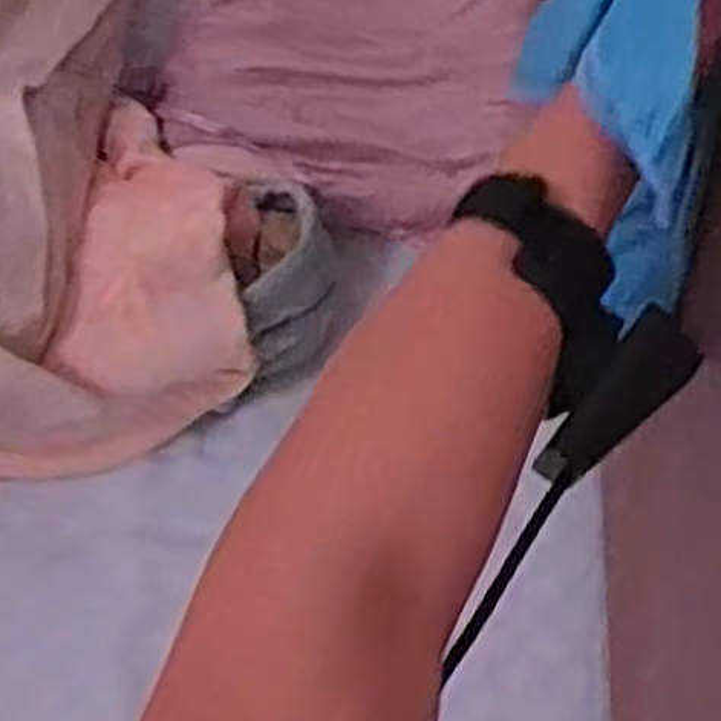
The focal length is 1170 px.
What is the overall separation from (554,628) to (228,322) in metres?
0.311

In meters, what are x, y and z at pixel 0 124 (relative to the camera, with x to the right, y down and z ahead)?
(-0.261, -0.175, 0.893)

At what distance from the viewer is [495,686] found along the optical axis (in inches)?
31.64

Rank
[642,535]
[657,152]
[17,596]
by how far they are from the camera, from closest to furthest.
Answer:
1. [657,152]
2. [642,535]
3. [17,596]

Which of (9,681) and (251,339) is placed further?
(9,681)

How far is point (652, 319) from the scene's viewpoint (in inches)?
16.36

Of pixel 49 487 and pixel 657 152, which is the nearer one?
pixel 657 152

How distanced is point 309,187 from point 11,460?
0.976 feet

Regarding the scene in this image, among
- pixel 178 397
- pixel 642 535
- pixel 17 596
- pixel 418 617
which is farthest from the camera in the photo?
pixel 17 596

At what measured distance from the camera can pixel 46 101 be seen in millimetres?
937

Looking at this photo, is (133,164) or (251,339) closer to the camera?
(251,339)

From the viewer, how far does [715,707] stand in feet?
2.486

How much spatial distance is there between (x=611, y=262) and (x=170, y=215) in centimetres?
53.6

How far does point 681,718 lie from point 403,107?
0.510 meters

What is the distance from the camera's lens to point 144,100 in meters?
1.042

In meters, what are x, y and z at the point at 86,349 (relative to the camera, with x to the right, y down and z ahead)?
(-0.189, -0.009, 0.858)

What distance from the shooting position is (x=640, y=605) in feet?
2.597

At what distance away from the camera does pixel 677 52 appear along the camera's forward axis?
0.399m

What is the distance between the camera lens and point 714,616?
770mm

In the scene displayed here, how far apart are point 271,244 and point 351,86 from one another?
0.152m

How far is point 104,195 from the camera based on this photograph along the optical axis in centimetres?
93.5

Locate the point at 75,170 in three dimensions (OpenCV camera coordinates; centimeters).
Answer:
(-21.9, -14.9, 94.3)

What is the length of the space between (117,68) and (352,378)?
0.743 m
